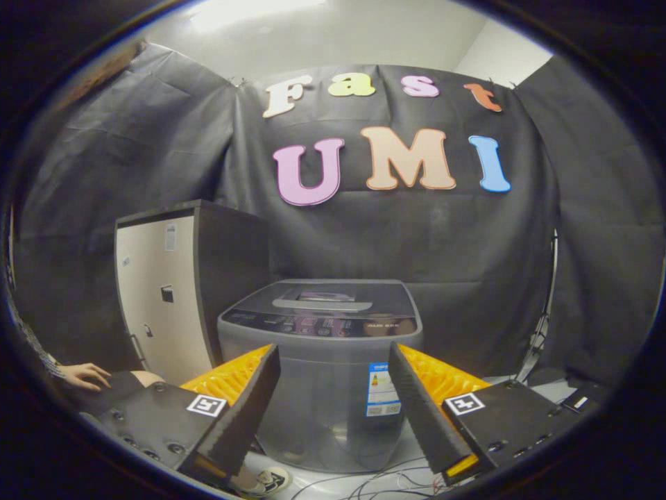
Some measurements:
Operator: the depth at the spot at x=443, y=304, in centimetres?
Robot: 71.1 centimetres
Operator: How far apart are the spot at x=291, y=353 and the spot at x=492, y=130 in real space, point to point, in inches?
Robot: 45.1 inches
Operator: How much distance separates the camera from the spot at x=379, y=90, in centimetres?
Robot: 75.7 centimetres
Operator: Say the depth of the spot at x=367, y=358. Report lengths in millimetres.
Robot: 289 millimetres
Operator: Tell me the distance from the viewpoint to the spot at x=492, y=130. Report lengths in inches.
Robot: 26.3 inches
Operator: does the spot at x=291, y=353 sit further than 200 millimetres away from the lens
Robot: Yes
